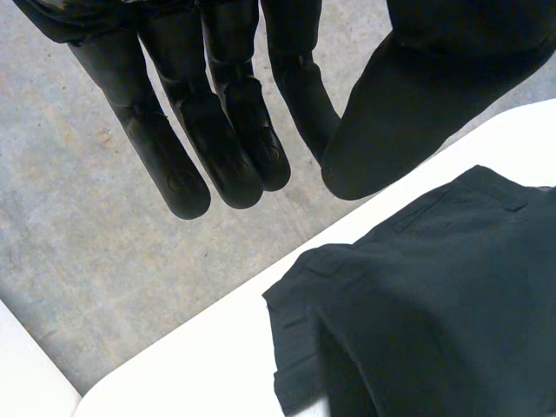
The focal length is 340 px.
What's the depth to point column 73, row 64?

63.1 cm

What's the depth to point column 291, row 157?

76.0 cm

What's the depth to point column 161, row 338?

71.1 cm

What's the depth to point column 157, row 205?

69.0 cm

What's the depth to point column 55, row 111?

63.0 cm

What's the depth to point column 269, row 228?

75.9 cm

